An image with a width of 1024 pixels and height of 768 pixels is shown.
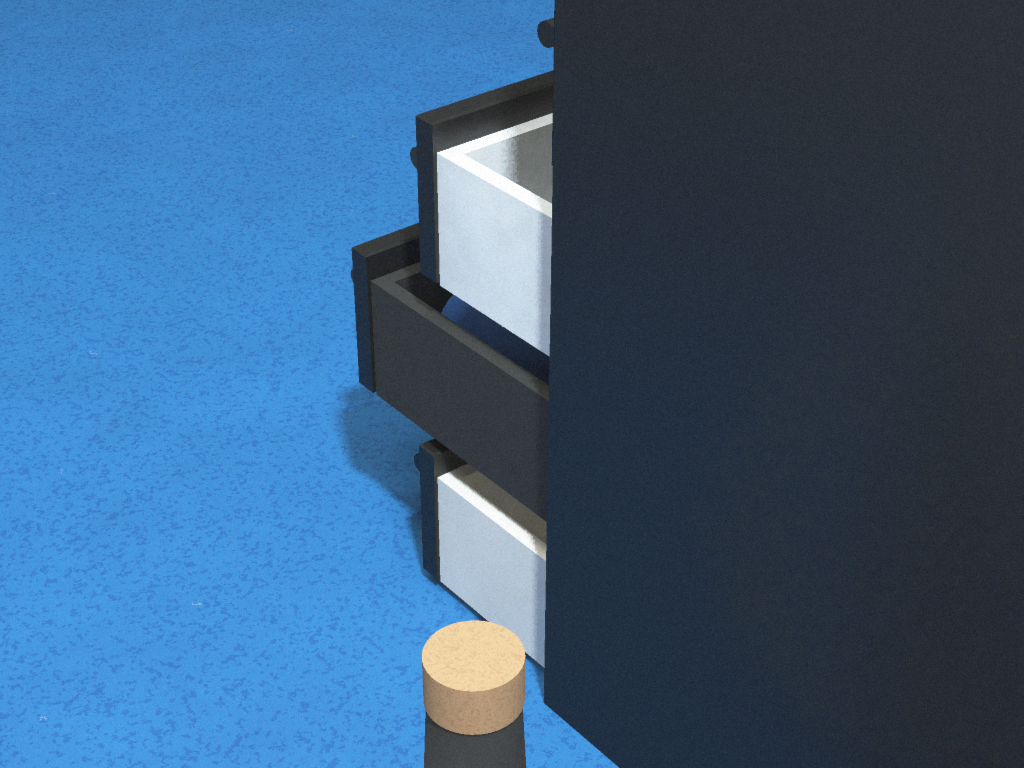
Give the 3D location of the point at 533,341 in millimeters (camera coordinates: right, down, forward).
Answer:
(9, -18, 722)

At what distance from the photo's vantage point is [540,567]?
2.570 ft

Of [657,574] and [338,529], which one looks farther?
[338,529]

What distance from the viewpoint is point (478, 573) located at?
2.731 ft

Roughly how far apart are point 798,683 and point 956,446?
0.478ft

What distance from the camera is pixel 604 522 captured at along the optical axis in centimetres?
70.7

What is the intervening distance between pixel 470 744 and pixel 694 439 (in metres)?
0.187

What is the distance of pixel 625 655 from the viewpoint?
2.397 feet

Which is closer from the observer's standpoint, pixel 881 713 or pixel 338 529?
pixel 881 713

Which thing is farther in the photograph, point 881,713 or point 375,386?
point 375,386

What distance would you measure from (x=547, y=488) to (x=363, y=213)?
52.3 cm

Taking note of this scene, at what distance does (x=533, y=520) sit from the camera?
0.881 metres

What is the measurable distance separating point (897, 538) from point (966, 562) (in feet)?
0.093

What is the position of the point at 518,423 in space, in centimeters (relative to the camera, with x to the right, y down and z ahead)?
(0.3, 1.8, 75.5)

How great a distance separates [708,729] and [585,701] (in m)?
0.086

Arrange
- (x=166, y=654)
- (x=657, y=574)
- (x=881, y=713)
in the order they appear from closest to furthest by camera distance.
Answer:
(x=881, y=713), (x=657, y=574), (x=166, y=654)

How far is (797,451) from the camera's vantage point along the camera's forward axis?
594 millimetres

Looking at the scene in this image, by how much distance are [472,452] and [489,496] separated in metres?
0.060

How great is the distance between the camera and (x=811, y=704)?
639 millimetres

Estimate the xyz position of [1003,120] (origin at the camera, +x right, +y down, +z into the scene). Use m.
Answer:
(0.137, -0.074, 0.475)

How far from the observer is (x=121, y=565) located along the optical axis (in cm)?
88.7

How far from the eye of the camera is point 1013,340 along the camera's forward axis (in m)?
0.500

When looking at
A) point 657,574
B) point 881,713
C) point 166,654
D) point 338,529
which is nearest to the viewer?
point 881,713
